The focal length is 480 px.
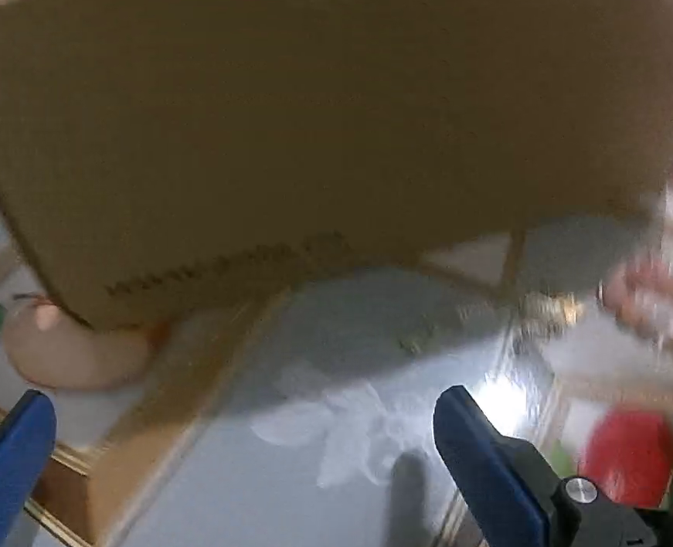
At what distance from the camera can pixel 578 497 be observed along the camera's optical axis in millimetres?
71

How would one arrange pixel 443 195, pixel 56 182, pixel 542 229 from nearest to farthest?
pixel 56 182
pixel 443 195
pixel 542 229

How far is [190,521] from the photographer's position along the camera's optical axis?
110 millimetres

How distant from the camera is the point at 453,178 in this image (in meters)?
0.149

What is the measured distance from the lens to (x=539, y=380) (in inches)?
5.64

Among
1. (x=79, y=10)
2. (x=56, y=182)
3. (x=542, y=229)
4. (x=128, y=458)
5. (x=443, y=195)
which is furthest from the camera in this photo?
(x=542, y=229)

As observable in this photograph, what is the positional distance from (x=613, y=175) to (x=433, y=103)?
118 millimetres

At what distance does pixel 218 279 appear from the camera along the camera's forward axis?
0.147m

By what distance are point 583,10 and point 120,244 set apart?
15.5 cm

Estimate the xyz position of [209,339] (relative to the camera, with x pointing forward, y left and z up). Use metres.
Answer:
(0.150, 0.041, -0.022)

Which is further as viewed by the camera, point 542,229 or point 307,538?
point 542,229

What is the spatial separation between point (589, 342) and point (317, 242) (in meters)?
0.104

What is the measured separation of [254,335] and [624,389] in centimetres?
13.1

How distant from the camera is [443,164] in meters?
0.143

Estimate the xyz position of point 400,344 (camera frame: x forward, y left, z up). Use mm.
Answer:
(152, -21, -23)

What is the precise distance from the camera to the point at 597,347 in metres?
0.152

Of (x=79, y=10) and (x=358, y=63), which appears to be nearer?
(x=79, y=10)

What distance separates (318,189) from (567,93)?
0.092 meters

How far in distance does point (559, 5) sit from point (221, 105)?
0.101 meters

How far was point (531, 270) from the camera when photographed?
0.574 feet

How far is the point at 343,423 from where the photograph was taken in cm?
13.3

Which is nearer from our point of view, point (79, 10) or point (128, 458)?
point (79, 10)

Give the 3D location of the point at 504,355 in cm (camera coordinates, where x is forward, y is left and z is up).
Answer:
(15.0, -5.6, -2.7)
